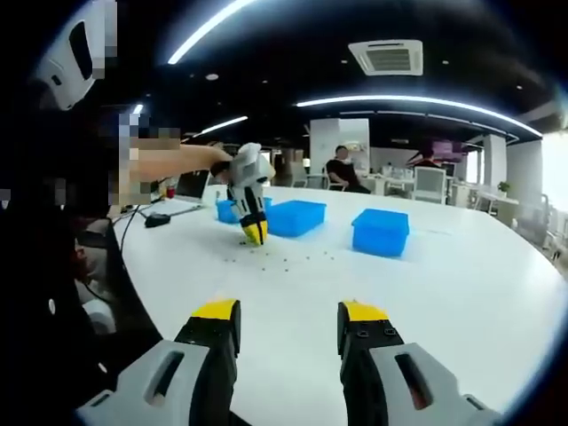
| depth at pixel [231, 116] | 419 cm. |
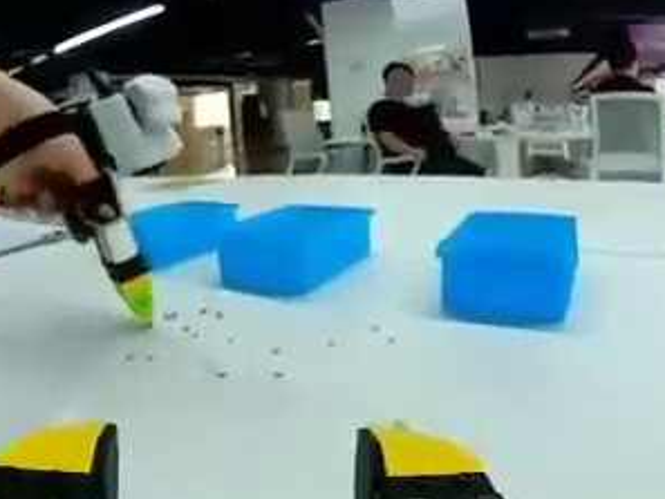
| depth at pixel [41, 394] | 27 cm. |
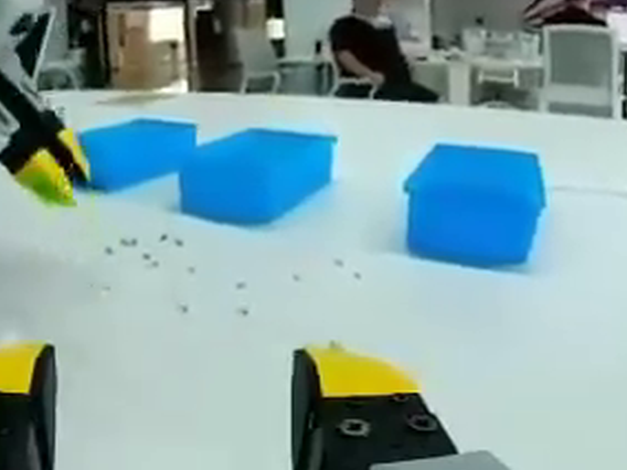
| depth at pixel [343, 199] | 50 cm. |
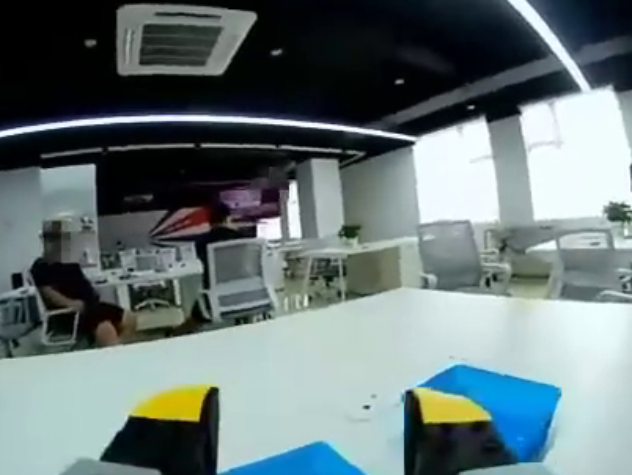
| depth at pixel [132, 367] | 60 cm. |
